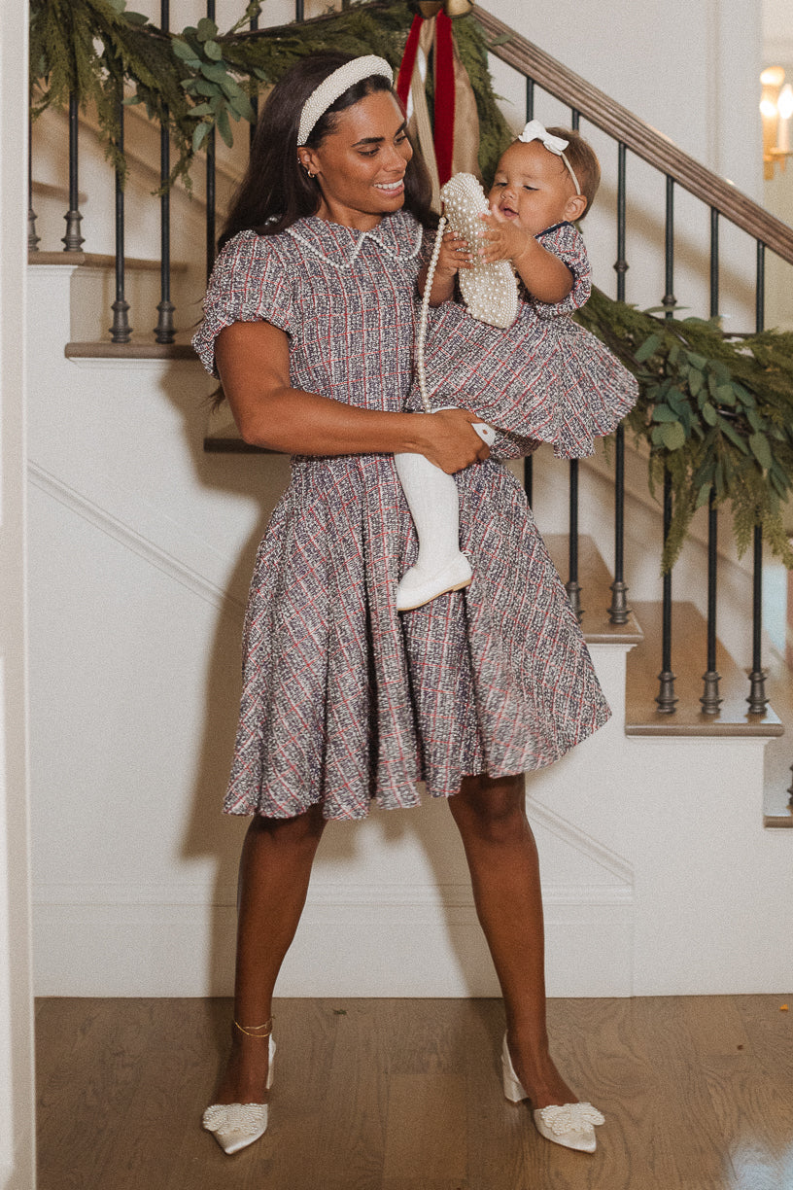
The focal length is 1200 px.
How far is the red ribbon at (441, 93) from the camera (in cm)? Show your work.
Edges: (440, 10), (440, 184)
Real size ≈ 27.4 cm
Size in the image = 184 − 10 = 174 px
Depth = focal length × real size ÷ size in the image = 1200 × 27.4 ÷ 174 = 189.0 cm
